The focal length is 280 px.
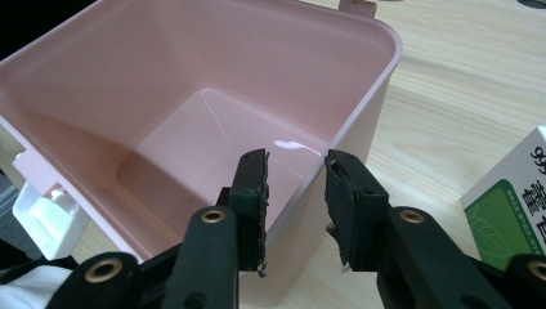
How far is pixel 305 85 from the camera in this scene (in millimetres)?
224

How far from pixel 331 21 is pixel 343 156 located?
0.346 ft

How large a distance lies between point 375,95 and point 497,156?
7.28 inches

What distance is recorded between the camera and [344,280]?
0.20 metres

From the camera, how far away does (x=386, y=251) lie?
7.0 centimetres

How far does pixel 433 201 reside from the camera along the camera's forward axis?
218 mm

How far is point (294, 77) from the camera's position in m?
0.23

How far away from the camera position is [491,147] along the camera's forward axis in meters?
0.23

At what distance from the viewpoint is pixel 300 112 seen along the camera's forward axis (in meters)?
0.26

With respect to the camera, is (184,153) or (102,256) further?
(184,153)

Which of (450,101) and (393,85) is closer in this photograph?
(450,101)

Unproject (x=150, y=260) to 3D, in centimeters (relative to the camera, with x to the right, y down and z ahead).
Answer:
(-2.9, 2.5, 6.6)

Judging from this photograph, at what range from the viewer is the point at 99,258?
0.06 meters

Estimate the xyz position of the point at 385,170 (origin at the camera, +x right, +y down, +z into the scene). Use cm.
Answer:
(9.6, 1.4, 23.8)

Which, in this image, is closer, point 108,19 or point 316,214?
point 316,214

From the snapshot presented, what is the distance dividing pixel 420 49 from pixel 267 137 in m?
0.20

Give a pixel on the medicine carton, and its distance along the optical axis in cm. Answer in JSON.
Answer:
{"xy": [515, 198], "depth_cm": 15.5}
